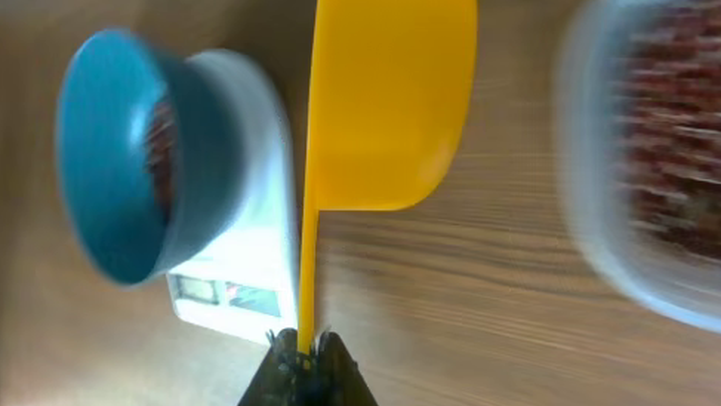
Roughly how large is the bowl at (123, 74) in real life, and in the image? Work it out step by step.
Physical span ≈ 14.2 cm
Edges: (136, 37), (162, 273)
Span in the image = sqrt((162 - 136)^2 + (273 - 37)^2) = 237 px
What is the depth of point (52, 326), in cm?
71.0
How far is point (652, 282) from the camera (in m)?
0.15
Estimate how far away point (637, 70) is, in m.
0.16
